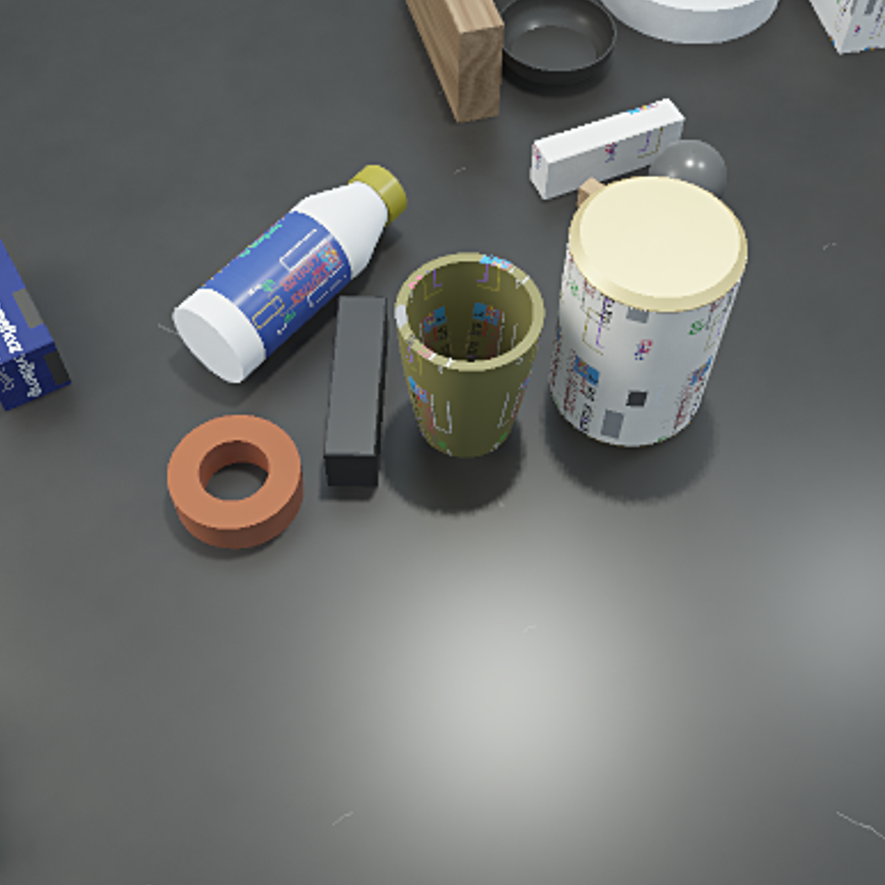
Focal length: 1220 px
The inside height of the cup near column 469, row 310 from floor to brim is 7.7 centimeters.
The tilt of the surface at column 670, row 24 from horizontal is 90 degrees.
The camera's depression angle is 58 degrees.
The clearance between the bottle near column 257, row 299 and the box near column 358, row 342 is 0.9 centimeters.
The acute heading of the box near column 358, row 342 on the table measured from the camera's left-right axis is 88 degrees.
